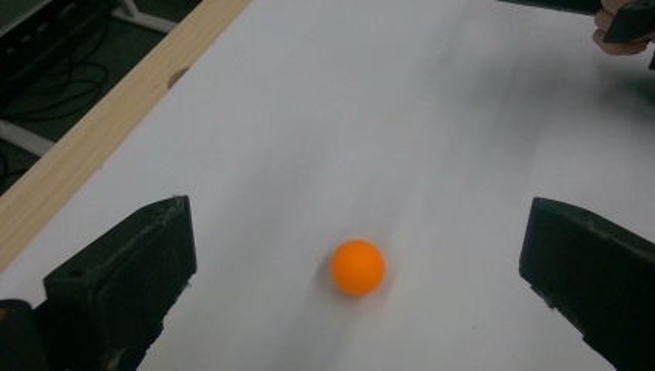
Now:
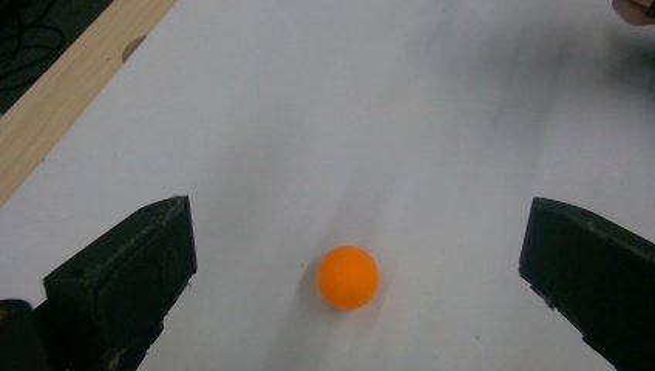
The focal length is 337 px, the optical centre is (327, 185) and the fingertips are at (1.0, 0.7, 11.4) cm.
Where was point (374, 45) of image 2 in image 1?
[386, 73]
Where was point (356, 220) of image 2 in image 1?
[365, 221]
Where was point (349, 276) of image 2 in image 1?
[357, 266]
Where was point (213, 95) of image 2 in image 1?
[243, 116]
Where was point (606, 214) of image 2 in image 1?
[605, 214]
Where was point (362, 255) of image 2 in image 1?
[369, 248]
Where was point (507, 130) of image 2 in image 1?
[505, 144]
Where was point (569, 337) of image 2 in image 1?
[570, 336]
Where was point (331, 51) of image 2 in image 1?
[347, 78]
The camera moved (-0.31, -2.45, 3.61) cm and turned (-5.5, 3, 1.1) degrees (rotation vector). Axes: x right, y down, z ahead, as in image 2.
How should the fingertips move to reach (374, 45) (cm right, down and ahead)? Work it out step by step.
Same point in image 1: (386, 73)
Lens distortion: small
With the camera's turn undone = (386, 73) rotated by (5.5, -3, -1.1) degrees = (367, 36)
Parallax in y = 36 − 45 = -9 px, too small to triangulate
Depth by eye ≈ 33.3 cm
Right of the camera ≈ 4.7 cm
Down from the camera ≈ -14.0 cm
Offset = (right, down, depth) − fingertips = (4.7, -14.0, 33.3) − (1.0, 0.7, 11.4) = (3.7, -14.7, 21.9) cm
Between the fingers? no
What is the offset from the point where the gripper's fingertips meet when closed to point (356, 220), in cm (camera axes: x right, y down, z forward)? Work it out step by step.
Same point in image 1: (365, 221)
Lens distortion: small
With the camera's turn undone = (365, 221) rotated by (5.5, -3, -1.1) degrees = (347, 188)
Parallax in y = 188 − 220 = -32 px
Pixels from centre = 188 − 185 = 3 px
Depth = (focal length × move down − pixels from centre × move ahead) / parallax = (337 × (-2.45) − 3 × 3.61) / (-32) = (-825.65 − 10.83) / (-32) = -836.48 / (-32) = 26.1 cm
Right of the camera = (x − centre x) × depth / focal length = (356 − 327) × 26.1 / 337 = 2.2 cm
Down from the camera = (y − centre y) × depth / focal length = (220 − 185) × 26.1 / 337 = 2.7 cm
Offset = (right, down, depth) − fingertips = (2.2, 2.7, 26.1) − (1.0, 0.7, 11.4) = (1.2, 2.0, 14.7) cm
Between the fingers? no
